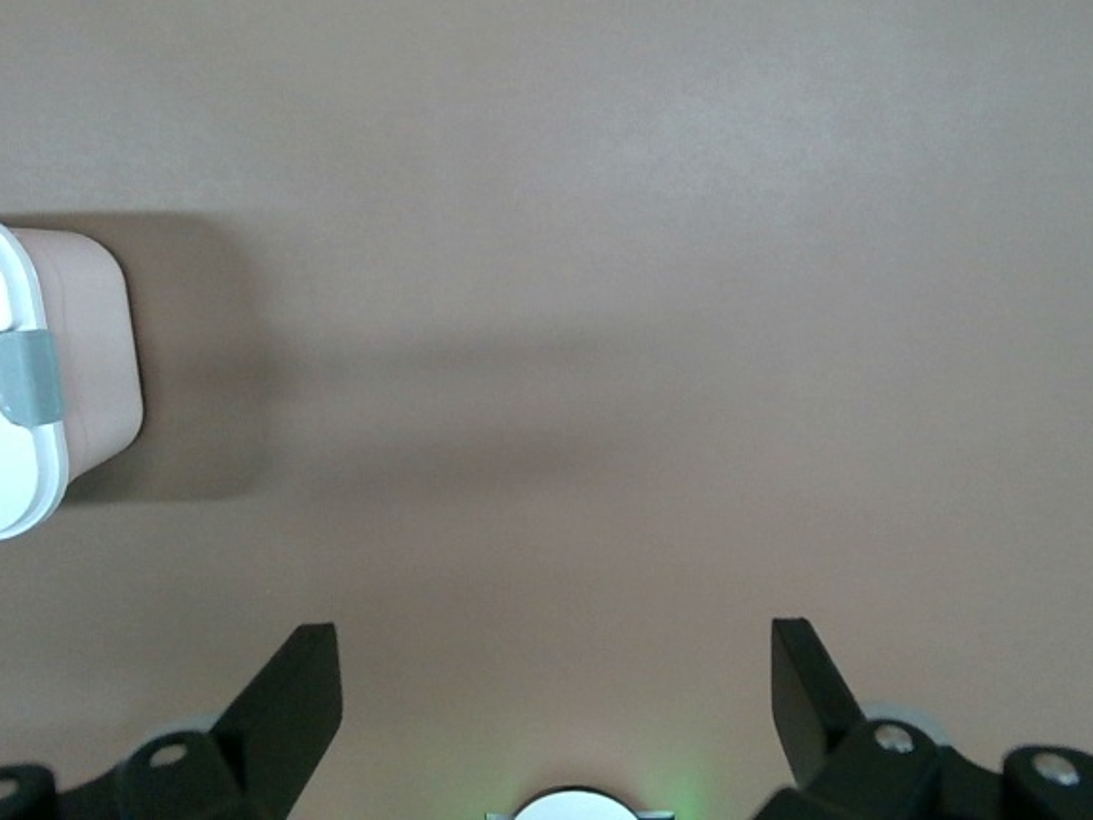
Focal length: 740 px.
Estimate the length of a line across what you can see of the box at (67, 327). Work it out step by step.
Physical span ≈ 19.5 cm
Endpoints: (67, 233), (67, 486)
Apparent span = 486 − 233 = 253 px
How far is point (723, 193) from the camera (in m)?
0.60
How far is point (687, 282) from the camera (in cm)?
61.4
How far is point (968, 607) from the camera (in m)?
0.66
